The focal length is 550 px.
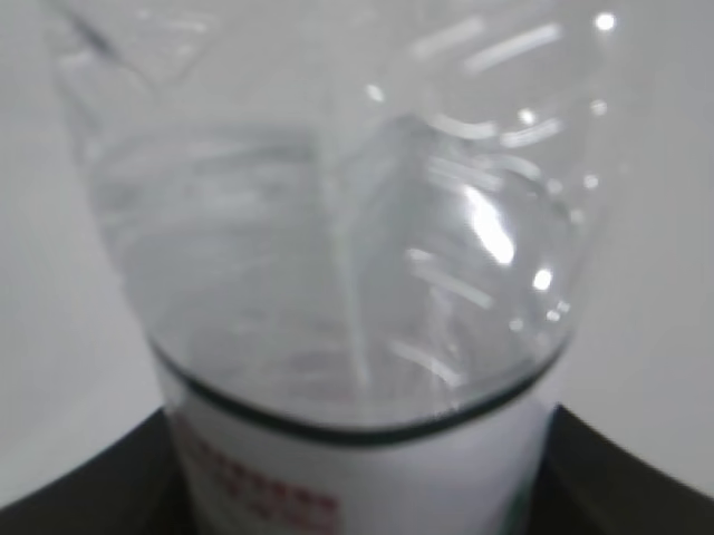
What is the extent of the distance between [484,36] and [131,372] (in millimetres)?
330

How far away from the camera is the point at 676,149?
378mm

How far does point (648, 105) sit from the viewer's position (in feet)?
1.251

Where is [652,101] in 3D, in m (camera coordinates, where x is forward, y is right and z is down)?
(0.380, 0.202, -0.100)

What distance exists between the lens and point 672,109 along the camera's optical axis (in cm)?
37.8

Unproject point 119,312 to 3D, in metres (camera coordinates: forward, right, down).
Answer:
(0.332, -0.144, 0.039)

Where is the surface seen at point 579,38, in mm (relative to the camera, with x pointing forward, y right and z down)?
(388, 155, -147)

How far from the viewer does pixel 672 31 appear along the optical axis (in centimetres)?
37.0

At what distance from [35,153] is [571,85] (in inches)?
13.39

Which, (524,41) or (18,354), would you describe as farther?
(524,41)

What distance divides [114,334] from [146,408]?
60 mm

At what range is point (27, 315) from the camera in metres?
0.259

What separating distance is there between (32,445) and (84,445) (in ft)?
0.125

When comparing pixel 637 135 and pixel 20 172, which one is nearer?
pixel 20 172

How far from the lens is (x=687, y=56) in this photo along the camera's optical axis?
0.371 meters

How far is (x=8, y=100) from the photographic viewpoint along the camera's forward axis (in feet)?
0.837

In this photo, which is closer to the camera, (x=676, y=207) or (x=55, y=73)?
(x=55, y=73)

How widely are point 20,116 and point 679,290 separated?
399 millimetres

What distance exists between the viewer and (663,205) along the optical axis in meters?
0.376

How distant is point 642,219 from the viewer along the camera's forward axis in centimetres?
37.8

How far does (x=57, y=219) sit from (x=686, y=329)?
1.263 ft
